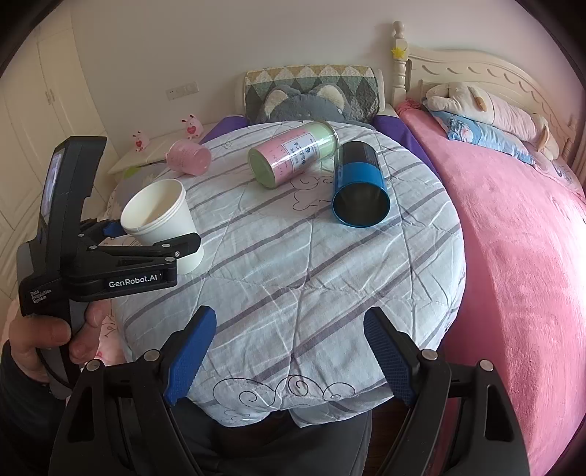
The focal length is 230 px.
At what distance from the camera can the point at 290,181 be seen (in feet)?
1.059

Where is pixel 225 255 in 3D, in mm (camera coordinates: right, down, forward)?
(-72, 5, 252)

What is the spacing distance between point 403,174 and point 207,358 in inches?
14.15

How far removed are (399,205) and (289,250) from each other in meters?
0.157

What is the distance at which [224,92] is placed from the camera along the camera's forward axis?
108.8 cm

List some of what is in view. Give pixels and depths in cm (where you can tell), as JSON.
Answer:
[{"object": "table", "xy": [293, 274], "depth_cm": 22.4}, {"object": "pink cup", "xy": [190, 157], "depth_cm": 34.1}, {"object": "blue can", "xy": [359, 186]}]

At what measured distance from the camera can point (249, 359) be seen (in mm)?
176

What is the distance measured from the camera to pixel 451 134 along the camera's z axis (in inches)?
26.63

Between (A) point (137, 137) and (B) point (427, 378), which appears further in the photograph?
(A) point (137, 137)

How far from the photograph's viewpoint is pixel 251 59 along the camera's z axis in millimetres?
914

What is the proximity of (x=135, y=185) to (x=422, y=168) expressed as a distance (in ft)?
4.265

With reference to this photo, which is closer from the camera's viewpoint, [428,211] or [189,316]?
[189,316]

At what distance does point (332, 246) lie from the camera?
240mm

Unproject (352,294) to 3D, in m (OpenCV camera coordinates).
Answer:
(0.059, 0.041, 0.200)

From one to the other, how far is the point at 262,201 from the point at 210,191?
0.096 meters

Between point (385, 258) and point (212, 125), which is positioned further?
point (212, 125)

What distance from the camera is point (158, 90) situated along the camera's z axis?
106.6 cm

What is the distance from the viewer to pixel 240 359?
17.7cm
